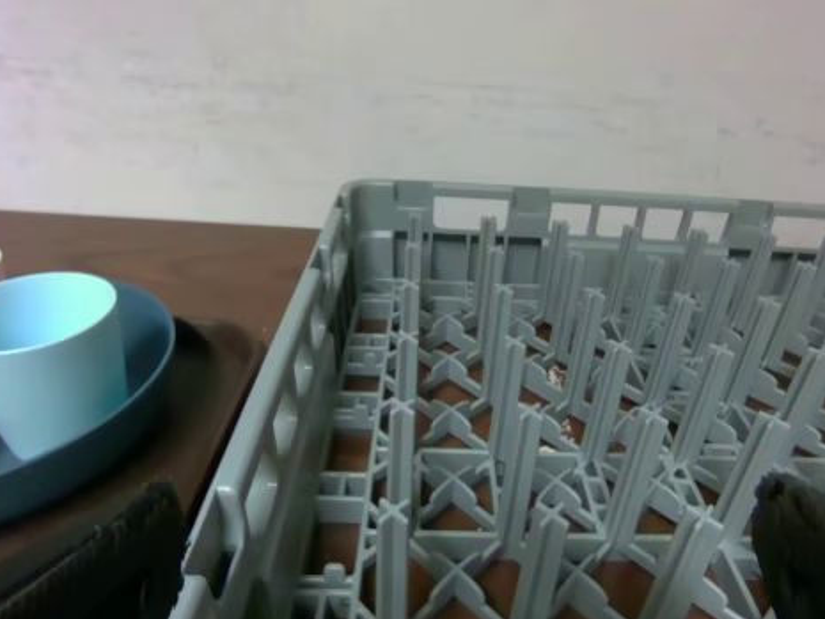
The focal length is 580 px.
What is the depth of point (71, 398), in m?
0.28
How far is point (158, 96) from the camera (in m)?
0.55
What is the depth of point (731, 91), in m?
0.54
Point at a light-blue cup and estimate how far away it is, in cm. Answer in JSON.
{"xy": [61, 375], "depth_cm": 27.1}
